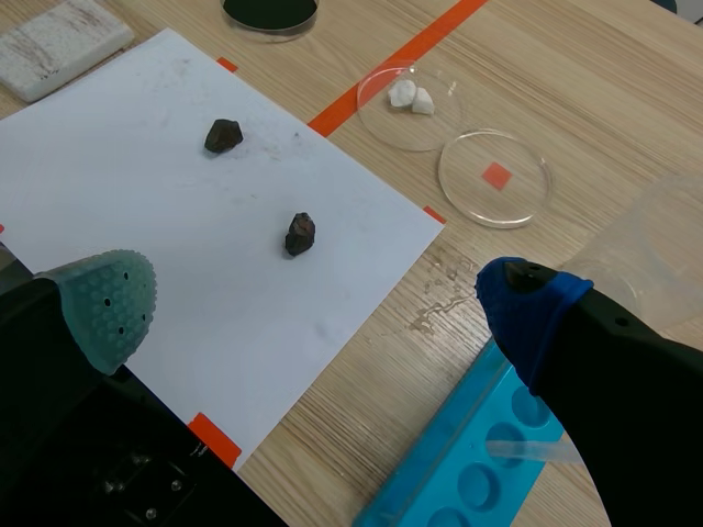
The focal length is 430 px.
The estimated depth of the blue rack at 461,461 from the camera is 9.0 in.
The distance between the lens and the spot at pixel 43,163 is 12.3 in.
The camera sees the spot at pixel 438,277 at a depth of 12.2 in.
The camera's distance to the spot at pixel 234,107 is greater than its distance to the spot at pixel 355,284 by 2.0 in.
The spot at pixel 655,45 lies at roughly 17.5 in from the camera.
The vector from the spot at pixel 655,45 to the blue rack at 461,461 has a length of 18.6 in.
